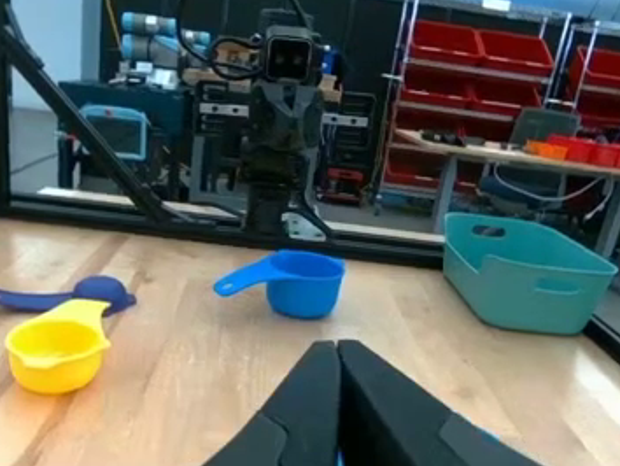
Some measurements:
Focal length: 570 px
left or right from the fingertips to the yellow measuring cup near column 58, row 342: left
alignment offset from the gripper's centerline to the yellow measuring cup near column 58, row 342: left by 6.9 inches, then down by 5.8 inches
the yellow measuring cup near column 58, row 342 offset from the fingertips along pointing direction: 11.1 inches
